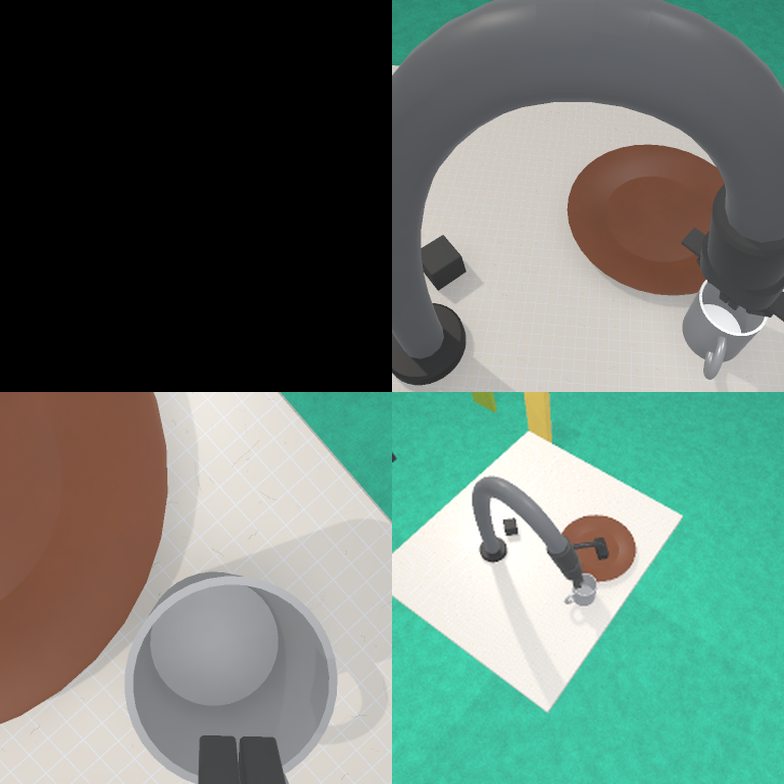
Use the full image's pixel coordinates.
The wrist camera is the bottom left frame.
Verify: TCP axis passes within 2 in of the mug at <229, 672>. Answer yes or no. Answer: yes
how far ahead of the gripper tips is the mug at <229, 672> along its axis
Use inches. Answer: 4.2
